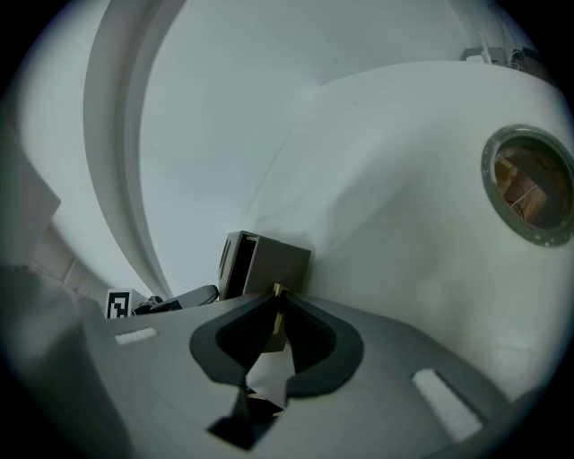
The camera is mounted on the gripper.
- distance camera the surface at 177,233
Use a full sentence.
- Along the camera's viewing axis, the surface at 177,233 is 69.4 centimetres out.
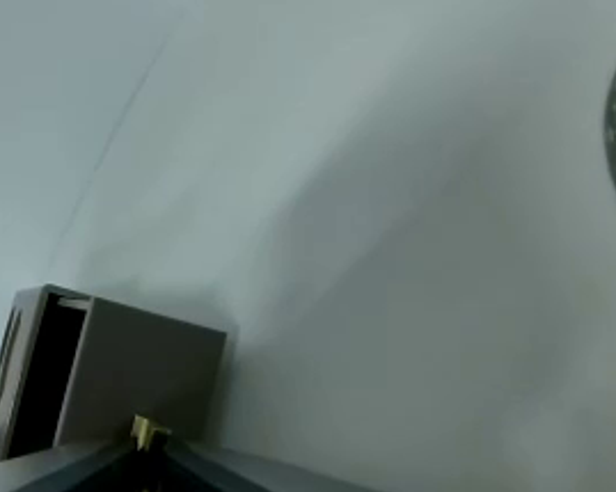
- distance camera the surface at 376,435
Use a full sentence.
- Along the camera's viewing axis, the surface at 376,435 is 10.6 centimetres out.
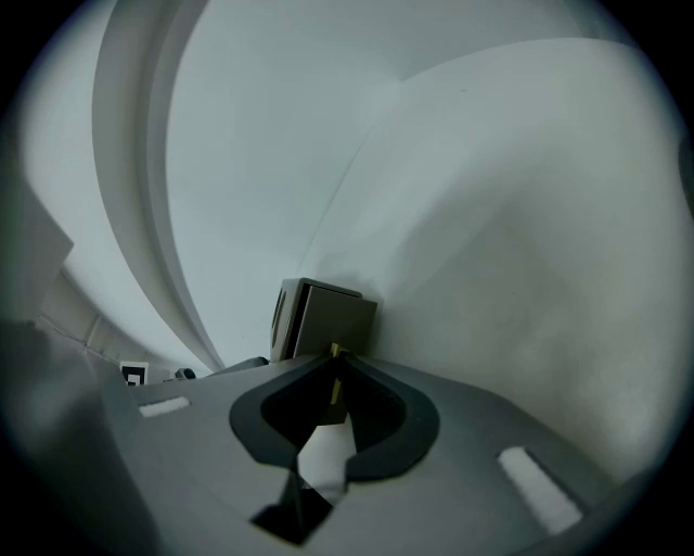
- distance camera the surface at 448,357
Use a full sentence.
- Along the camera's viewing axis, the surface at 448,357 is 8.7 centimetres out.
